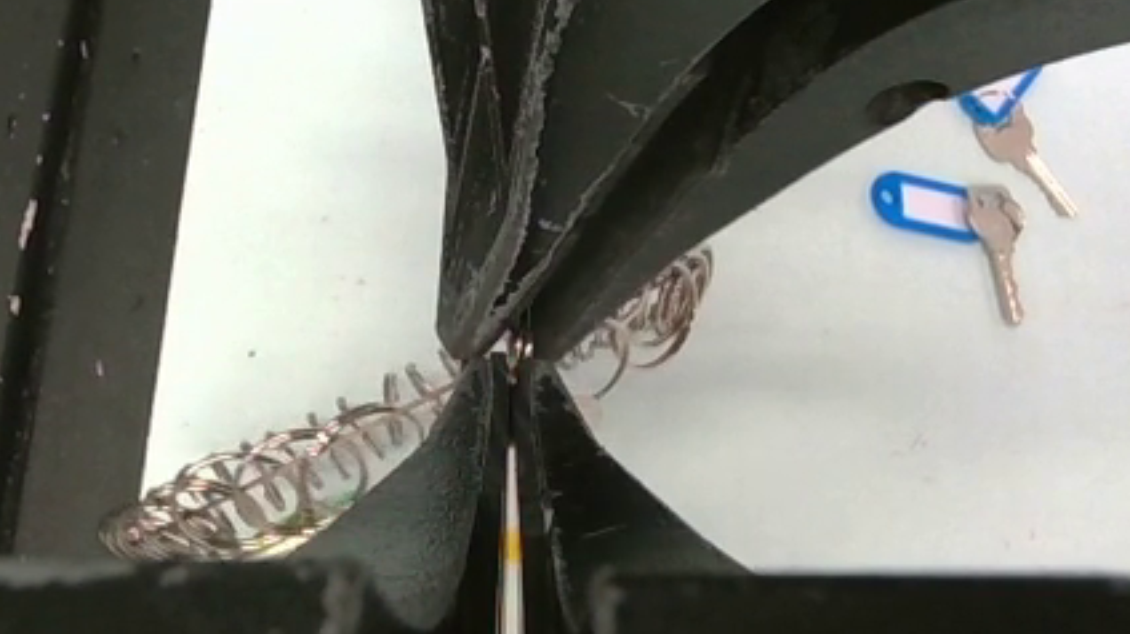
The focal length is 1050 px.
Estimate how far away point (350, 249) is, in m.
0.33
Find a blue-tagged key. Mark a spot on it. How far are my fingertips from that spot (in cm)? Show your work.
Where the fingertips would meet: at (512, 380), depth ≈ 14.9 cm
Blue-tagged key: at (920, 203), depth ≈ 38.2 cm
Ahead = object depth − fingertip depth = 38.2 − 14.9 = 23.3 cm
Right of the fingertips ≈ 14.8 cm
Down from the fingertips ≈ -3.8 cm
Total distance = √(ahead² + right² + down²) = √(23.3² + 14.8² + (-3.8)²) = 27.9 cm
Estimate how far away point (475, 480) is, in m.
0.10
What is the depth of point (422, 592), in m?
0.07
